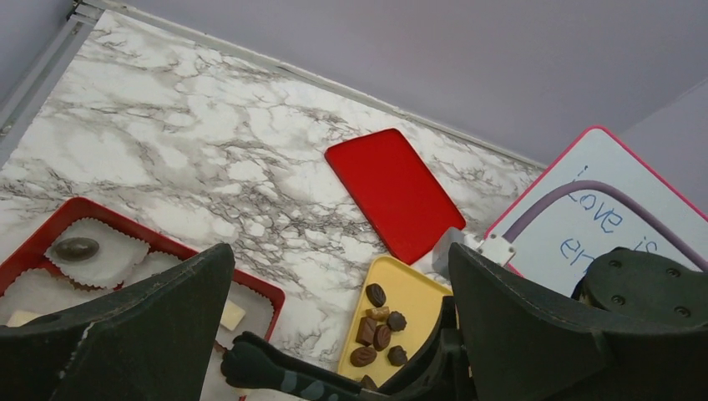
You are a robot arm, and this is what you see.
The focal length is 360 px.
Of the surface at (530, 61) and the surface at (331, 258), the more distant from the viewpoint is the surface at (530, 61).
The straight-line distance between the surface at (331, 258) and the surface at (530, 61) is 580 millimetres.
Of the two, the surface at (91, 253) and the surface at (298, 291), the one nearest the camera is the surface at (91, 253).
The distance of the surface at (91, 253) from the surface at (408, 92) is about 648 millimetres.
The distance between the camera and the surface at (284, 147) comes out to 608 millimetres.
The picture puts the surface at (455, 232) at a depth of 262 millimetres.
The surface at (408, 92) lies at roughly 797 millimetres from the camera.
